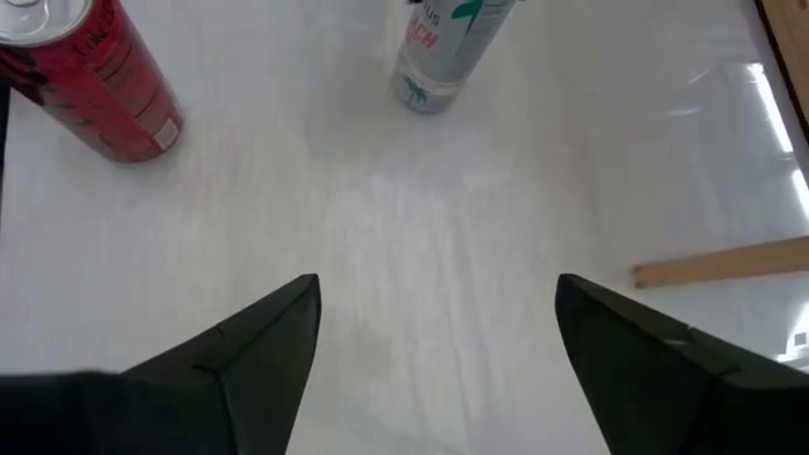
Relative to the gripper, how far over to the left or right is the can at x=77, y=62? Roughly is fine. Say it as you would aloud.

Left by sixteen centimetres.

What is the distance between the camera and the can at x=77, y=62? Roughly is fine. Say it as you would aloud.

Nineteen centimetres.

